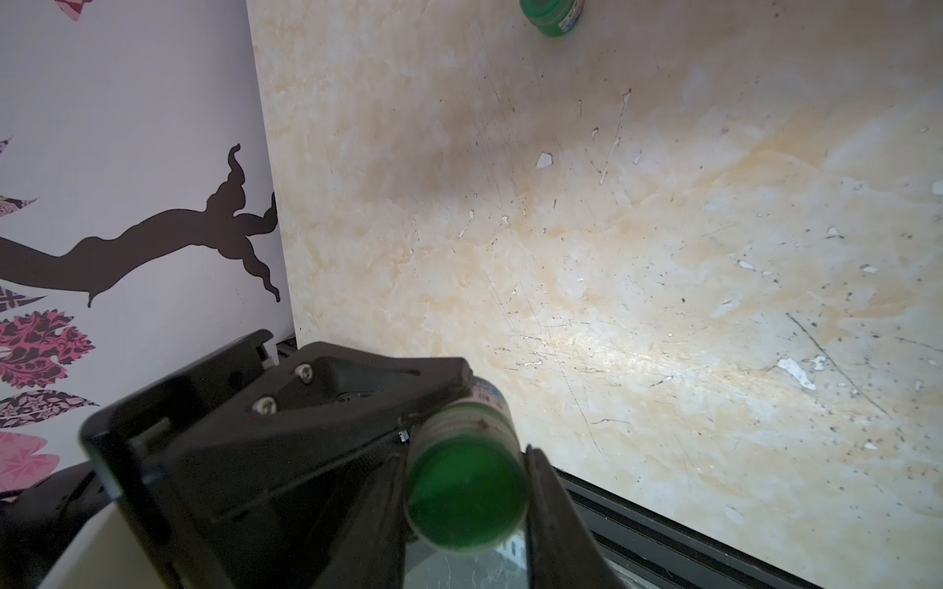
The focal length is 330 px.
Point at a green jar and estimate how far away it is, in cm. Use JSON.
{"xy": [466, 475], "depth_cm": 8.3}
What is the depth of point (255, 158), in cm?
55.4
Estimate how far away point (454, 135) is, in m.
0.309
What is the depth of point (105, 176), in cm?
41.9
